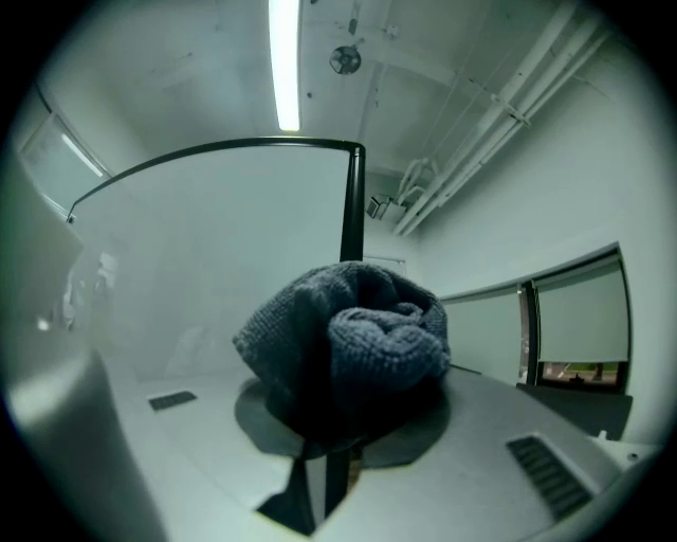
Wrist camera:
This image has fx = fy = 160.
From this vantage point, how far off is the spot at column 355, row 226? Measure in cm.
approx. 14.4 centimetres
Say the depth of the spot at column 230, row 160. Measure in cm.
approx. 15.6 centimetres
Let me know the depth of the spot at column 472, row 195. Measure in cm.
approx. 136.2 centimetres
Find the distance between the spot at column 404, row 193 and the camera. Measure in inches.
approx. 74.7 inches
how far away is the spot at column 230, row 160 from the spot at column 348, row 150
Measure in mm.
approx. 154 millimetres
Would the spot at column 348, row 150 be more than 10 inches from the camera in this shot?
nope
